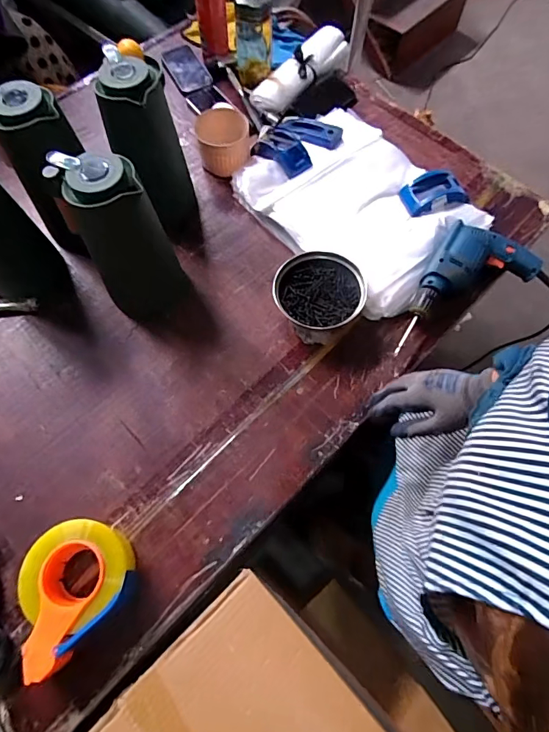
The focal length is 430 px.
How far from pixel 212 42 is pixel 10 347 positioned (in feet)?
2.727

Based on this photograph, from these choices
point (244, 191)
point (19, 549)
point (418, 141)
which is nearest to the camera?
point (19, 549)

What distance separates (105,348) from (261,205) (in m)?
0.393

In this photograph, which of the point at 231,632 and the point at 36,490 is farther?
the point at 36,490

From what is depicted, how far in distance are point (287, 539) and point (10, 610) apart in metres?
0.759

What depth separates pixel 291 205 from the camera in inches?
31.89

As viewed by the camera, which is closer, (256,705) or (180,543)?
(256,705)

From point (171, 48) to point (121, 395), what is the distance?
2.989 ft

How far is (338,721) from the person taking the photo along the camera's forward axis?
520 mm

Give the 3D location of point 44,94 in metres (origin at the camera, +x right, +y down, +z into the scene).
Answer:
(-0.338, -0.398, 0.631)

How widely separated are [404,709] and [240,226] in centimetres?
96.5

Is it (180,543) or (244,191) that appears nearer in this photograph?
(180,543)

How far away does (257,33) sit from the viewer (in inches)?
41.04

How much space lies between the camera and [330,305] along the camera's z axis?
72.7 cm

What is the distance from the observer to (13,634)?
22.34 inches

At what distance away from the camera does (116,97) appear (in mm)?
635

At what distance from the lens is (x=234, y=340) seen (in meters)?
0.739

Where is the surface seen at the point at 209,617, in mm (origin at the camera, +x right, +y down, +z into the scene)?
(-85, 328, 561)

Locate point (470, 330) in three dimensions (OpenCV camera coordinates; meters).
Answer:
(0.668, -0.120, 1.466)

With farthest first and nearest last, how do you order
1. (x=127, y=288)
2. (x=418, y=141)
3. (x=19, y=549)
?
1. (x=418, y=141)
2. (x=127, y=288)
3. (x=19, y=549)

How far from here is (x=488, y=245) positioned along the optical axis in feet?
2.521

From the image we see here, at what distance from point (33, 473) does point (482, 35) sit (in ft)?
8.964

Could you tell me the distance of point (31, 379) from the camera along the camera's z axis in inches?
27.86
